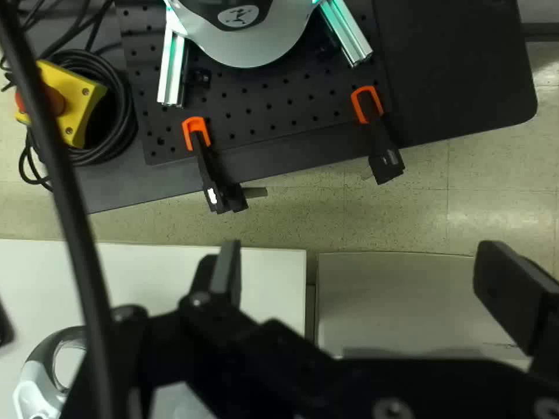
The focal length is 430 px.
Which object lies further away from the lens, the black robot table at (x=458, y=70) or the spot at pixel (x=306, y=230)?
The spot at pixel (x=306, y=230) is farther.
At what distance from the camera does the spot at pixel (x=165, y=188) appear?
It's 57.5 cm away.
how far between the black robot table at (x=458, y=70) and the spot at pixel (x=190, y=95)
32.0 cm or so.
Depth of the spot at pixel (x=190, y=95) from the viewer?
Approximately 53.6 cm.
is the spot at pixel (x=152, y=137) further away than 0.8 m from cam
no
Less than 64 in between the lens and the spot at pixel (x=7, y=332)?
yes
